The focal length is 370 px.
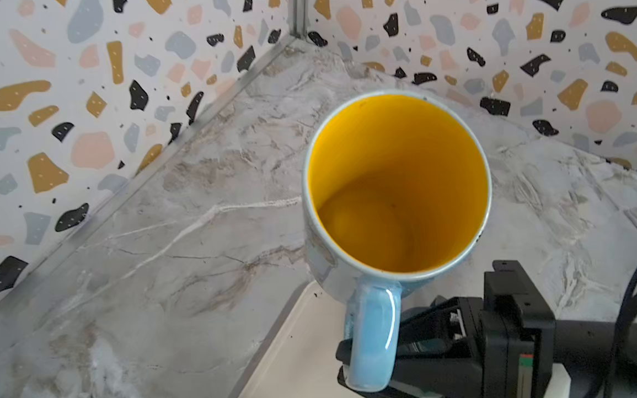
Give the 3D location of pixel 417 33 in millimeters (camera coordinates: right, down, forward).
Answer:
(193, -298, 733)

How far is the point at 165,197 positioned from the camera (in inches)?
20.90

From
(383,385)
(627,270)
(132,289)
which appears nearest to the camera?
(383,385)

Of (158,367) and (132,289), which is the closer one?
(158,367)

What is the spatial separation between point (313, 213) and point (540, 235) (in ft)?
1.648

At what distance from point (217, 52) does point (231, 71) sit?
0.056 metres

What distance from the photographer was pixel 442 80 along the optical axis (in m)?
0.765

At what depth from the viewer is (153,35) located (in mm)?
517

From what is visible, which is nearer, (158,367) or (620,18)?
(158,367)

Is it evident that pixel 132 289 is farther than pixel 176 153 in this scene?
No

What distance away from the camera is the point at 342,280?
17.0cm

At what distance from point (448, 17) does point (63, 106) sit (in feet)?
2.047

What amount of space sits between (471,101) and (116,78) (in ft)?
2.086

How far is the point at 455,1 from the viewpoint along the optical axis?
0.670 m

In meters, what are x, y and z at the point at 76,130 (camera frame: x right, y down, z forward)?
(-0.298, -0.077, 0.467)

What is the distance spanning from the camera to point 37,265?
18.96 inches

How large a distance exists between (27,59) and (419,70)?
0.646 m

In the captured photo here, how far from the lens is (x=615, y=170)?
2.051 ft

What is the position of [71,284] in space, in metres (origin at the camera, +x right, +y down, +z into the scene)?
(-0.297, 0.098, 0.449)

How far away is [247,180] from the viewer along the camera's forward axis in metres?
0.558

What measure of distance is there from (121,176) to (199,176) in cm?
11.5

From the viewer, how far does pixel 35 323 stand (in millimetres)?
418

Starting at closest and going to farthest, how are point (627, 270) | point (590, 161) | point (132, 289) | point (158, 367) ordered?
point (158, 367) < point (132, 289) < point (627, 270) < point (590, 161)
